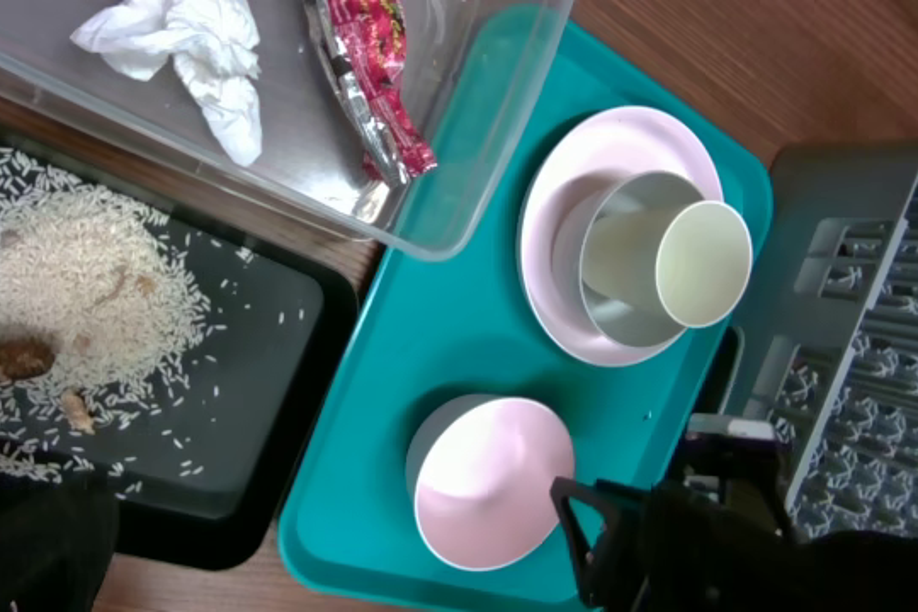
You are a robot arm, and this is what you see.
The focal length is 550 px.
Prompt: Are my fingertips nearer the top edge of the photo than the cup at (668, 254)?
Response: No

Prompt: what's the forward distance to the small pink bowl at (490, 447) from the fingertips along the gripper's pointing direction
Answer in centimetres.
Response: About 24.5 cm

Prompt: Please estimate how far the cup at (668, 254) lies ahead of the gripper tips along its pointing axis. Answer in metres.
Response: About 0.229 m

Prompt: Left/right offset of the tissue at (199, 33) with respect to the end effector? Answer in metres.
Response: Left 0.081 m

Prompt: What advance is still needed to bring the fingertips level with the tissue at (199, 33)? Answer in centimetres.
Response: About 20.4 cm

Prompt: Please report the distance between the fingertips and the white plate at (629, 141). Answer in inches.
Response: About 15.1 in

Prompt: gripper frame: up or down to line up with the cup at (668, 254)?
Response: Down

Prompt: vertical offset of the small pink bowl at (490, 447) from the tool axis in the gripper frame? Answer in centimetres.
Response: Down 19.6 cm

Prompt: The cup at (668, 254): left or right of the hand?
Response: Right

